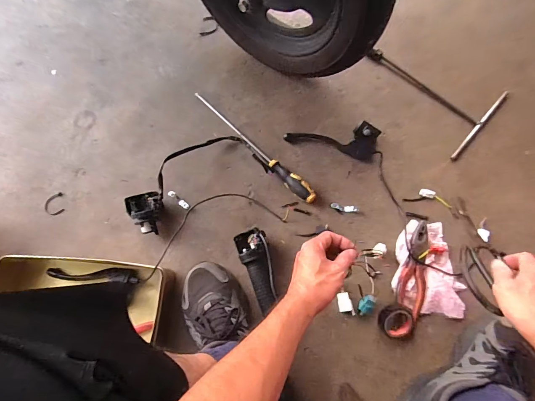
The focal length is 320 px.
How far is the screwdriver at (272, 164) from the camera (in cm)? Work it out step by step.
Edge pixels: (194, 95), (315, 198)
True size parallel to the image plane ≈ 32.5 cm
Size in the image = sqrt((315 - 194)^2 + (198 - 95)^2) = 159 px
Distance = focal length * true size / size in the image = 320 * 32.5 / 159 = 65.4 cm
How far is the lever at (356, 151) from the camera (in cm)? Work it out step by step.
Edge pixels: (283, 135), (406, 221)
True size parallel to the image plane ≈ 29.4 cm
Size in the image = sqrt((406 - 283)^2 + (221 - 135)^2) = 150 px
Distance = focal length * true size / size in the image = 320 * 29.4 / 150 = 62.7 cm
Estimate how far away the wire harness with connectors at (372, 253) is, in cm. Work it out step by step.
Edge pixels: (378, 242), (362, 315)
True size parallel to the image plane ≈ 13.4 cm
Size in the image = sqrt((378 - 362)^2 + (315 - 242)^2) = 75 px
Distance = focal length * true size / size in the image = 320 * 13.4 / 75 = 57.2 cm
